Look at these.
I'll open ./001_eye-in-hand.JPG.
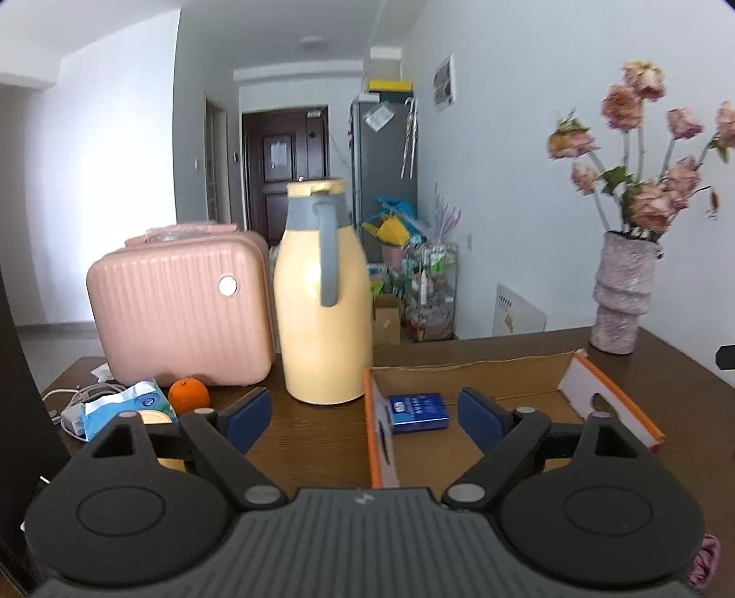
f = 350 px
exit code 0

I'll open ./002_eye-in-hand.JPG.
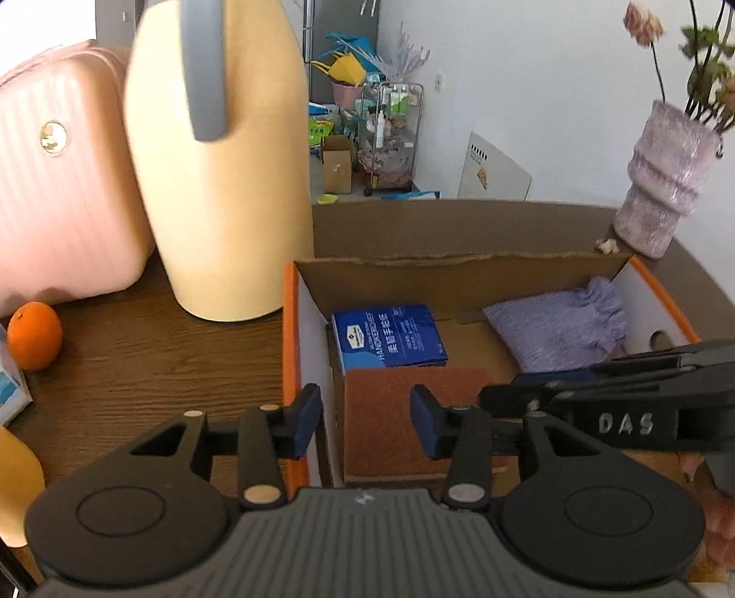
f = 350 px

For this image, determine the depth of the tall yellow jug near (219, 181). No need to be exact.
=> ~20 cm
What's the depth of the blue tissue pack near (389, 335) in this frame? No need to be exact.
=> ~25 cm
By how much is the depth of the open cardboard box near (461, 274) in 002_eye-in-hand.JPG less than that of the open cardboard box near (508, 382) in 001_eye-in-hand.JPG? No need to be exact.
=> 21 cm
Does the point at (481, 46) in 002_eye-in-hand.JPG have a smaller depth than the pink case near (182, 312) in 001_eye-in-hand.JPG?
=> no
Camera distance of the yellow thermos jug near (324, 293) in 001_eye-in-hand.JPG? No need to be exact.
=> ~42 cm
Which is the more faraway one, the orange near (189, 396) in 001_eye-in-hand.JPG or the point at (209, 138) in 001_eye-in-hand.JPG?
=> the point at (209, 138) in 001_eye-in-hand.JPG
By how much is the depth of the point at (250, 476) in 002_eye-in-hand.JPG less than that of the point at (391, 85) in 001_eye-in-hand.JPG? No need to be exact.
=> 272 cm
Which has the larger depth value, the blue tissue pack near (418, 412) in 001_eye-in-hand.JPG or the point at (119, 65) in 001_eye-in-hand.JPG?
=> the point at (119, 65) in 001_eye-in-hand.JPG
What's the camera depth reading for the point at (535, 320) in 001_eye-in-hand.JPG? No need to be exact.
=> ~128 cm
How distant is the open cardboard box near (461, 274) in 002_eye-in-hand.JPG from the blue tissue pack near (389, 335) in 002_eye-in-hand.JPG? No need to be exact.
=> ~8 cm
